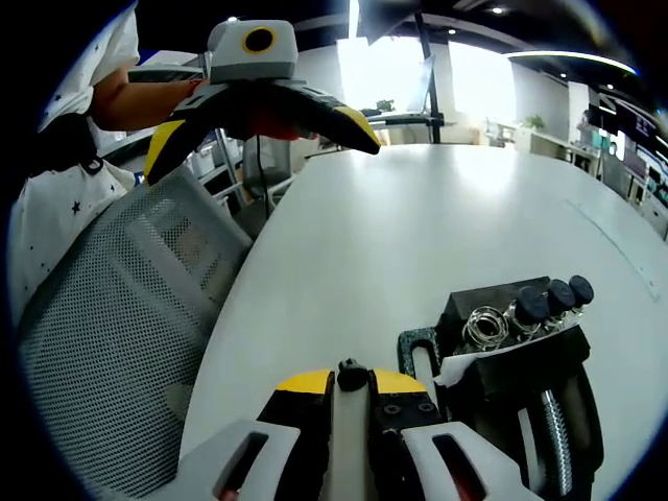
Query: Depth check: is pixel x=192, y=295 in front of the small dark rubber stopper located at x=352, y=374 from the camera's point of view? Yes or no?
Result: no
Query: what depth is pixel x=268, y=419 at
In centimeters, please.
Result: 6.1 cm
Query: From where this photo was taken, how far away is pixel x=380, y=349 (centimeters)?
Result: 13.8 cm
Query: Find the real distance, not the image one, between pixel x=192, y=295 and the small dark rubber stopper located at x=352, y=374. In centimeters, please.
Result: 18.7 cm
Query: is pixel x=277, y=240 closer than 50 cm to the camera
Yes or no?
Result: yes
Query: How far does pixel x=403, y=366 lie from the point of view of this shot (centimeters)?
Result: 12.1 cm
